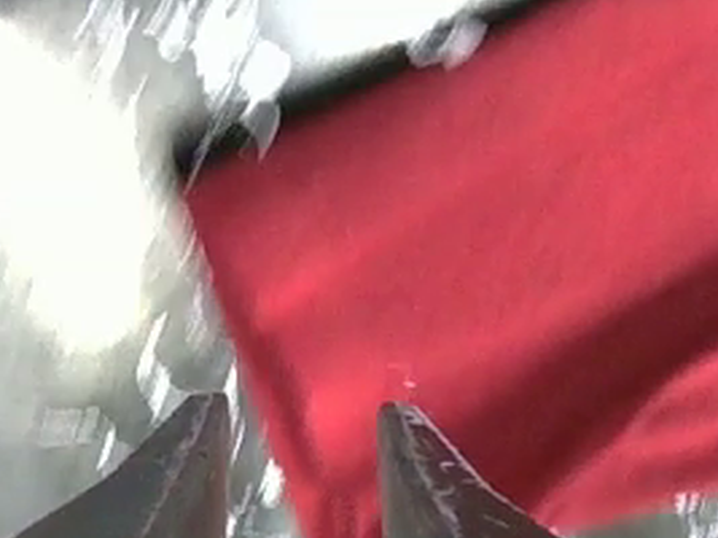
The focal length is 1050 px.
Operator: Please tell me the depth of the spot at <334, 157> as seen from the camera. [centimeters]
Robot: 24.6 centimetres.
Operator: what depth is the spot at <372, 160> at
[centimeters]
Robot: 24.8 centimetres.
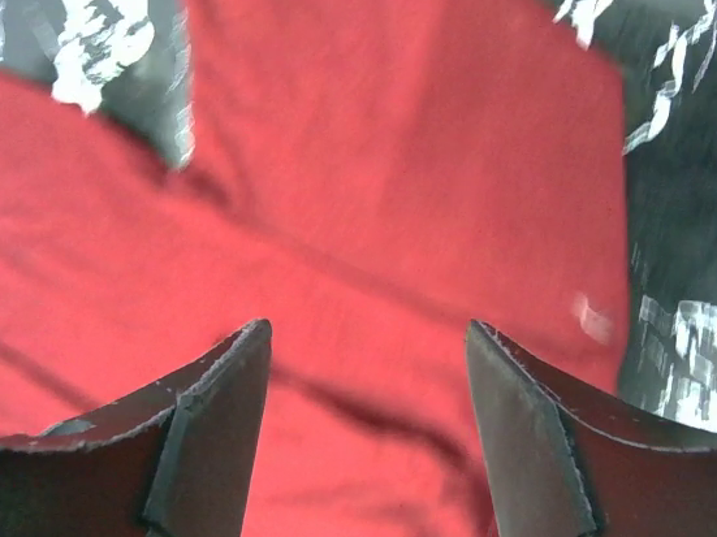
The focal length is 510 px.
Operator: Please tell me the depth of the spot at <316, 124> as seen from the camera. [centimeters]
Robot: 22.7 centimetres.
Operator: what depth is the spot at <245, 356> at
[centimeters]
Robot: 12.1 centimetres.
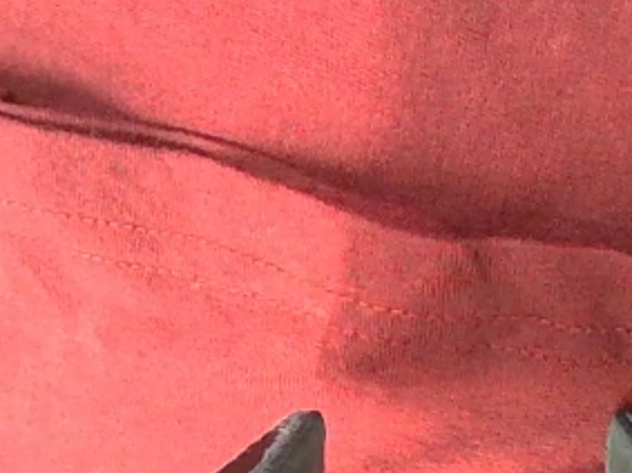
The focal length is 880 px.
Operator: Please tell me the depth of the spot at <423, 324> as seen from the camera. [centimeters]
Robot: 15.0 centimetres.
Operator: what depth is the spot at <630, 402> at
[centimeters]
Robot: 13.7 centimetres.
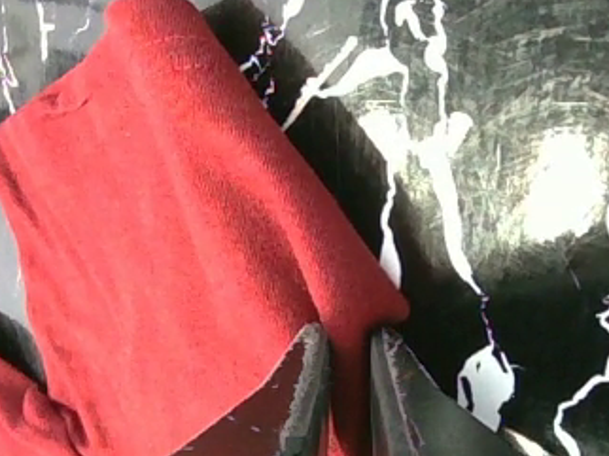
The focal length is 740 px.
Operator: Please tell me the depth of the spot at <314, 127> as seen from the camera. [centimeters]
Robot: 15.1 centimetres.
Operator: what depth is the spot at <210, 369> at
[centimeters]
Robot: 19.2 centimetres.
